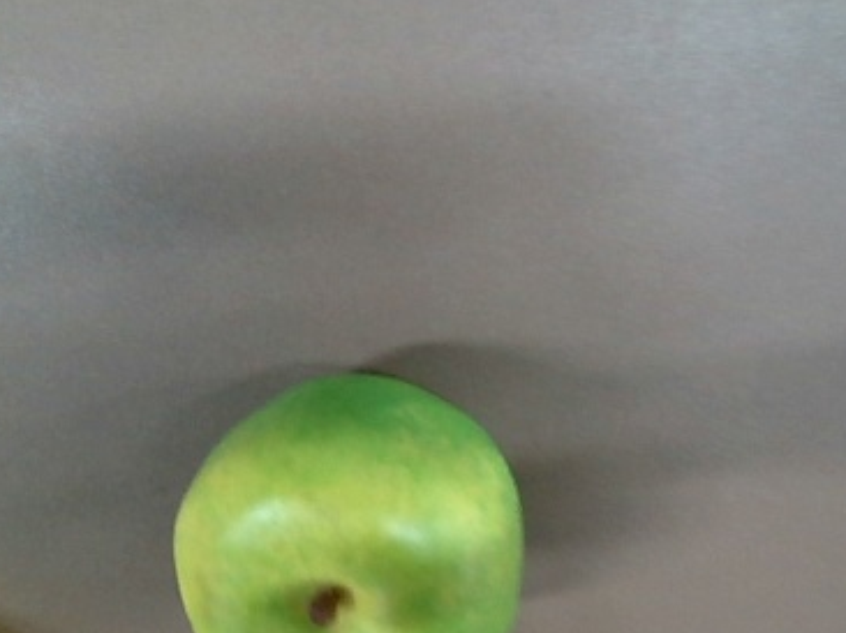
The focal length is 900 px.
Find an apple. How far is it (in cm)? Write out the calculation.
Location: (352, 525)
Edges: (176, 553), (521, 553)
Size in the image = 521 - 176 = 345 px
Physical size ≈ 7.7 cm
Distance from the camera = focal length · physical size / size in the image = 900 · 7.7 / 345 = 20.1 cm
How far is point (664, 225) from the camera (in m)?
0.23
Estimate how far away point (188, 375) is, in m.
0.25
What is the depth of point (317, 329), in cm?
24.4
